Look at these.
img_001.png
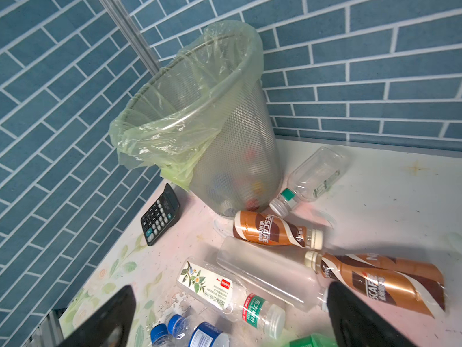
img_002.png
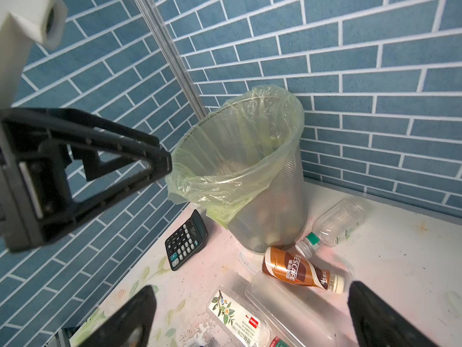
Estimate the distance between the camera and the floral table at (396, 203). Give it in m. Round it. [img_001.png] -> About 0.35 m.
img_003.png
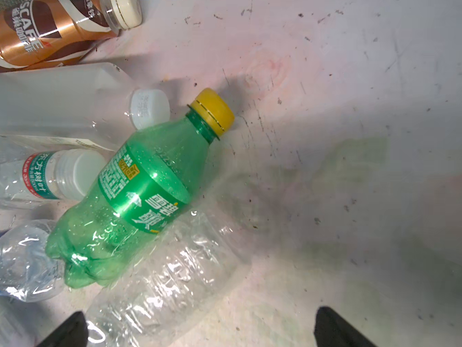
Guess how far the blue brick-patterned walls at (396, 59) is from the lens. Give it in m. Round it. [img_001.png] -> About 0.32 m.
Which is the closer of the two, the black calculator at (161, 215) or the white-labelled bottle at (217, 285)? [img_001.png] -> The white-labelled bottle.
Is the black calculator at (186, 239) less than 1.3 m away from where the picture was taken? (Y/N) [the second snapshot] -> Y.
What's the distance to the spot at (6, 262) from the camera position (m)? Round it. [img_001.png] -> About 0.47 m.
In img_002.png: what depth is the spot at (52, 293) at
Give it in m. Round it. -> About 0.57 m.
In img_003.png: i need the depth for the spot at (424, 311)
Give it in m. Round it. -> About 0.15 m.
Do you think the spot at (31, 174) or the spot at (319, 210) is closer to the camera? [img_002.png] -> The spot at (31, 174).
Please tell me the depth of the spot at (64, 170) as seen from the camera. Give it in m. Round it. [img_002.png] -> About 0.12 m.
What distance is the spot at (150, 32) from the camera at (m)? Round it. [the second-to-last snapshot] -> About 0.62 m.
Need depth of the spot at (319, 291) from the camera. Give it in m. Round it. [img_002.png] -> About 0.39 m.
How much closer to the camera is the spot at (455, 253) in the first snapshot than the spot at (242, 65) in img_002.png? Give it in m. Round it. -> 0.23 m.
